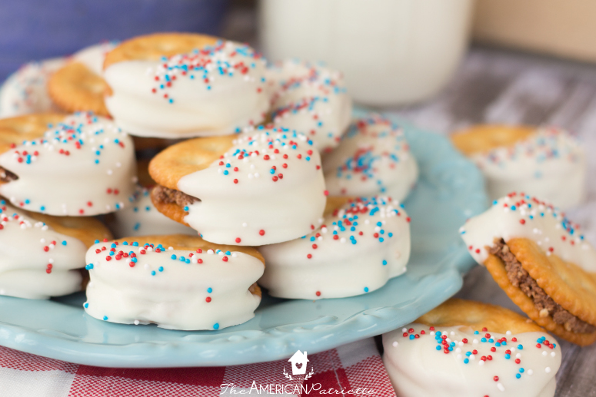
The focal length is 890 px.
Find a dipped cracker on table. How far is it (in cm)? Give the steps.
Position in the image: (527, 160)
Edge pixels: (451, 137), (585, 180)
Size in the image = sqrt((585 - 451)**2 + (180 - 137)**2) = 141 px
Real size ~ 5.2 cm
Distance = focal length * real size / size in the image = 890 * 5.2 / 141 = 32.8 cm
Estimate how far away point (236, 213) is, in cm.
24.2
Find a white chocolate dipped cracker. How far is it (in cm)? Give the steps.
Position in the image: (172, 282)
Edge pixels: (91, 279), (257, 287)
Size in the image = sqrt((257 - 91)**2 + (287 - 279)**2) = 166 px
Real size ~ 4.3 cm
Distance = focal length * real size / size in the image = 890 * 4.3 / 166 = 23.1 cm
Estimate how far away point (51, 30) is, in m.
0.377
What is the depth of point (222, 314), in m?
0.234
